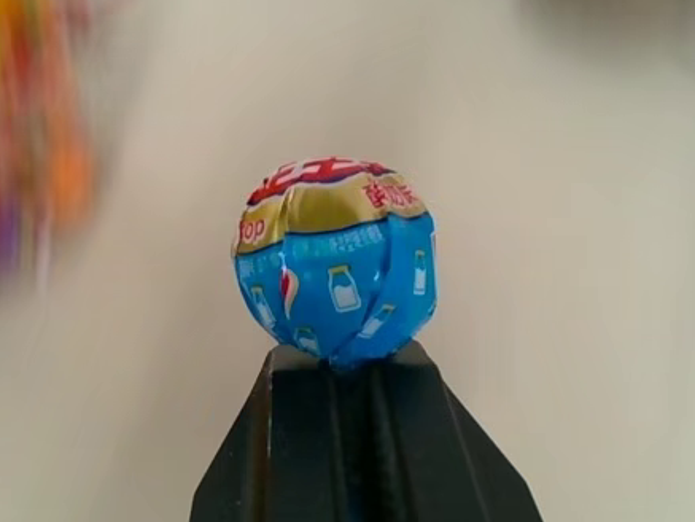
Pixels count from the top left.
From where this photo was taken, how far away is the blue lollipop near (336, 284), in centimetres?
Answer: 7.5 cm.
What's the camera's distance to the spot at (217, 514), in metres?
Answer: Roughly 0.062 m.
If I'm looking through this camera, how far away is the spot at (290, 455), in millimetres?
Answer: I'd estimate 65 mm.
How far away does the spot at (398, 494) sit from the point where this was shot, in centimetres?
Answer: Roughly 6.3 cm.
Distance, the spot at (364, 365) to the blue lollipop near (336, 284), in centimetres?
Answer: The distance is about 1.2 cm.
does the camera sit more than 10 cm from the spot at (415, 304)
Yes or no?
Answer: no
